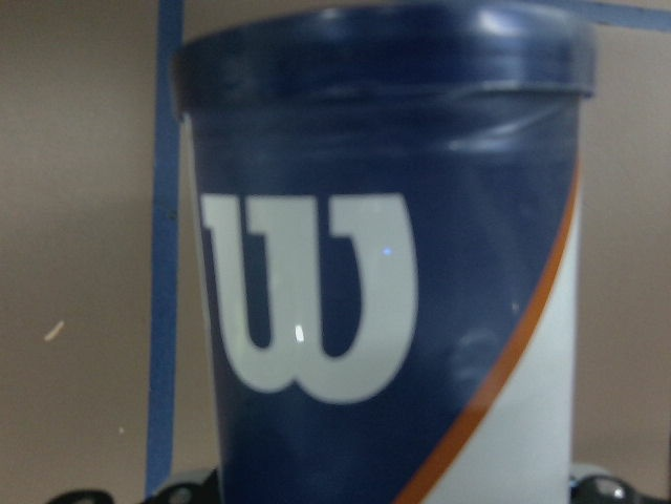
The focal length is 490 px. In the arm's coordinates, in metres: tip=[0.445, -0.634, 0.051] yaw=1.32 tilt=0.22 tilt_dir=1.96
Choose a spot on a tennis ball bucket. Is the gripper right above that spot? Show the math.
Tennis ball bucket: at (385, 172)
Where the gripper would land: (346, 392)
Gap right in the image ~ -0.012 m (as if seen from straight overhead; perspective puts the point's pixel right of the landing spot)
Gap up in the image ~ 0.072 m
Image right, in the arm's axes = (cos(yaw), sin(yaw)) = (cos(1.32), sin(1.32)) = (0.248, 0.969)
Image up, in the arm's axes = (-sin(yaw), cos(yaw)) = (-0.969, 0.248)
Move = gap right * image right + gap up * image up = -0.012 * (0.248, 0.969) + 0.072 * (-0.969, 0.248) = (-0.073, 0.006) m
Target = tip + move = (0.445, -0.634) + (-0.073, 0.006) = (0.372, -0.628) m
Distance to move = sqrt((-0.073)**2 + 0.006**2) = 0.073 m
Lined up (within 0.02 m)? 0.073 >= 0.02, so no
